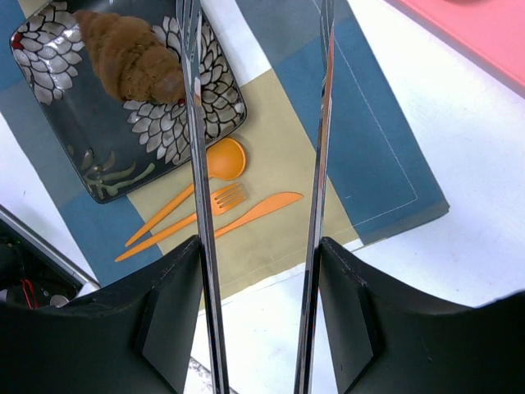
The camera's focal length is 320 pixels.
Query: Distance from the jaw tips to the plate at <120, 145> along the approach axis?
Result: 0.171 meters
Query: to reach the plate at <120, 145> do the jaws go right?
Result: no
Query: Looking at the image, how far left or right of the fingertips is the pink tray at <487, 28>?
Result: right by 0.177 meters
Query: How much further along its pointing direction must the tool tip go to reach the level of the pink tray at <487, 28>?
Result: 0.182 meters
